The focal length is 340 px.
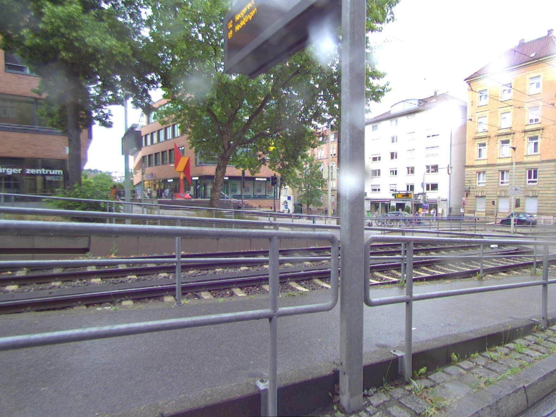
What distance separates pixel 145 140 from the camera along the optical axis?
187 ft

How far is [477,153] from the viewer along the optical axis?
1886 inches

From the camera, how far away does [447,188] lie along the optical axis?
5199cm

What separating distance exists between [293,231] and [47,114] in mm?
18728

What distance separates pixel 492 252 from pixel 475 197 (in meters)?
41.3

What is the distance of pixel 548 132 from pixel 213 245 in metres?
46.1

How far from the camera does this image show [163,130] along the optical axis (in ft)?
166

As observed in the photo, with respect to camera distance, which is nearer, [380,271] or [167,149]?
[380,271]

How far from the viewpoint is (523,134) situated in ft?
139

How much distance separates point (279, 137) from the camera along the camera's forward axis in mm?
23154

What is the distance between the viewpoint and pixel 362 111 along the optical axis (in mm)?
2144

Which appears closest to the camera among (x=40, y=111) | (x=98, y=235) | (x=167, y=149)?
(x=98, y=235)

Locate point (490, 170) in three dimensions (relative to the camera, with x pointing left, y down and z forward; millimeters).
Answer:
(-29205, -5008, 45715)

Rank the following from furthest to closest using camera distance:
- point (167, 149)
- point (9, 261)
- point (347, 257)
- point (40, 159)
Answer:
point (167, 149)
point (40, 159)
point (347, 257)
point (9, 261)

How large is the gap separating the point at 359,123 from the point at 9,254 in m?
9.61

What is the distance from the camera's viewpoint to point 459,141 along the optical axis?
2097 inches

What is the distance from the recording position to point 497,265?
943 centimetres

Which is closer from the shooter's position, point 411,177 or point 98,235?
point 98,235

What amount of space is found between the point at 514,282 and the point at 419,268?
3044 mm

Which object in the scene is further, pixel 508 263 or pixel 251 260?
pixel 508 263

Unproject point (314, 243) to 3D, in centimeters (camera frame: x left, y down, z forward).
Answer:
(-140, 126, 1284)

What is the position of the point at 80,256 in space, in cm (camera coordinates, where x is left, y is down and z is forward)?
(513, 120, 914)

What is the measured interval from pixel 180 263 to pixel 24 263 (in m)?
3.37
